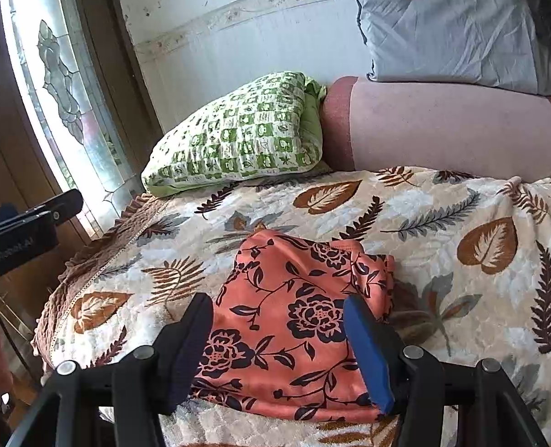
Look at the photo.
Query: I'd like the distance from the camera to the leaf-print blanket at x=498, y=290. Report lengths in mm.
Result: Close to 311 millimetres.
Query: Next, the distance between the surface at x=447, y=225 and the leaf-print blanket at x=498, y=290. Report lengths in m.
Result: Approximately 0.168 metres.
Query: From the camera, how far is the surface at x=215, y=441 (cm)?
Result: I'd say 24.5 centimetres.
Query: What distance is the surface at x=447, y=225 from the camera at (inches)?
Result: I'd say 17.6 inches.
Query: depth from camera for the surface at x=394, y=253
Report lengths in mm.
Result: 434 millimetres.
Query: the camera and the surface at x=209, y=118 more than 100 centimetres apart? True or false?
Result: False.
